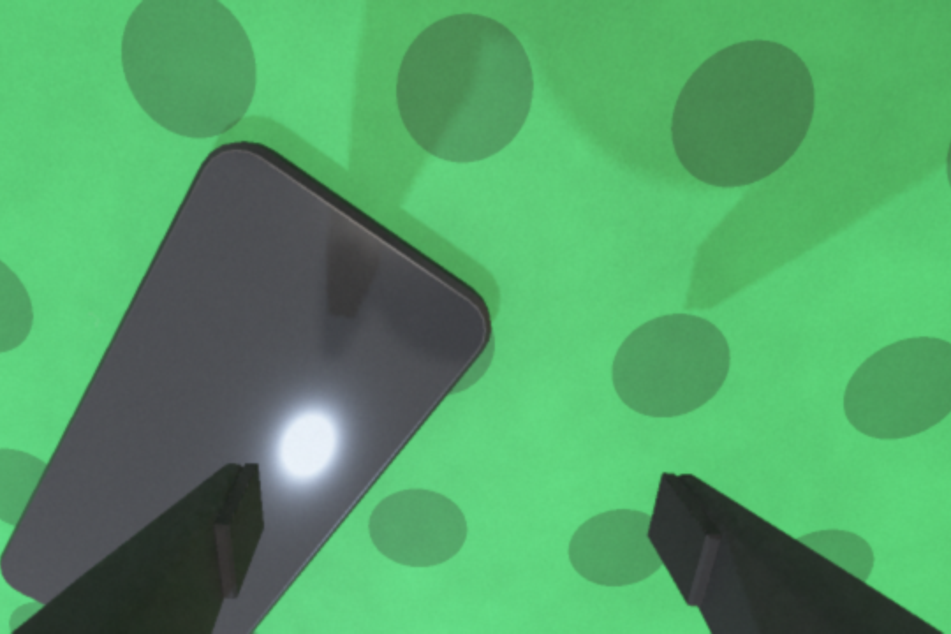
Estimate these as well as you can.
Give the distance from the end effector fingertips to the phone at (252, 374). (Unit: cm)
6.2
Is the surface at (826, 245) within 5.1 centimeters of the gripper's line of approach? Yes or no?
No
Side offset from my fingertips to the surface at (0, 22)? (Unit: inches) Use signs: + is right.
-3.8
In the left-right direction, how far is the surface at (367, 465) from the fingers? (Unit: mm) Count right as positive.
-21
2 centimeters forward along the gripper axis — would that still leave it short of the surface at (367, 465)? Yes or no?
Yes
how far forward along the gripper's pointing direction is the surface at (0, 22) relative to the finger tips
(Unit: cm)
4.8
